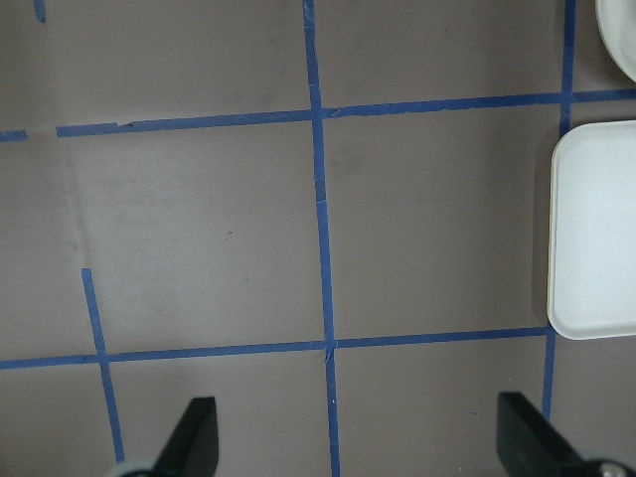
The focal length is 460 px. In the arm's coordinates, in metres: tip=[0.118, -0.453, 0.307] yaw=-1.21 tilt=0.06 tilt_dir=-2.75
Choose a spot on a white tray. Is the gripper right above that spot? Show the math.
White tray: pixel (592, 218)
Spot straight below the gripper: (331, 241)
Error right in the picture ≈ 0.264 m
Error up in the picture ≈ 0.018 m
Picture right, in the arm's axes = (cos(yaw), sin(yaw)) = (cos(-1.21), sin(-1.21)) = (0.353, -0.936)
Picture up, in the arm's axes = (-sin(yaw), cos(yaw)) = (0.936, 0.353)
Move = error right · picture right + error up · picture up = 0.264 · (0.353, -0.936) + 0.018 · (0.936, 0.353) = (0.110, -0.241) m
Goal = tip + move = (0.118, -0.453) + (0.110, -0.241) = (0.228, -0.694) m
Length of the move = √(0.110² + (-0.241)²) = 0.265 m
Lined up (within 0.02 m)? 0.265 ≥ 0.02, so no
